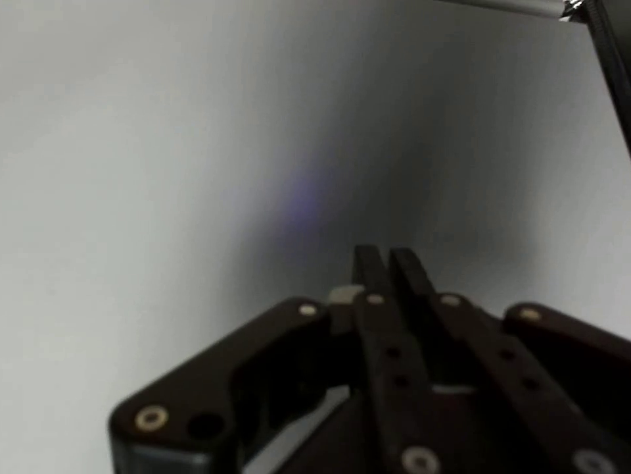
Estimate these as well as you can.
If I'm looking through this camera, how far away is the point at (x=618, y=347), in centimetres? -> Approximately 11.0 cm.
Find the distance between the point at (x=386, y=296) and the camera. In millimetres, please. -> About 133 mm from the camera.
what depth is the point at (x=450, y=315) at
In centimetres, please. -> Roughly 12.3 cm.
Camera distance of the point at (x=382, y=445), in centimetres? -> It's 7.3 cm away.
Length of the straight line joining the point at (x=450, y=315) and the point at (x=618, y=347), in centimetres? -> Around 3.6 cm, point to point.
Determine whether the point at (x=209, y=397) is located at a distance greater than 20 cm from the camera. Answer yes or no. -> no
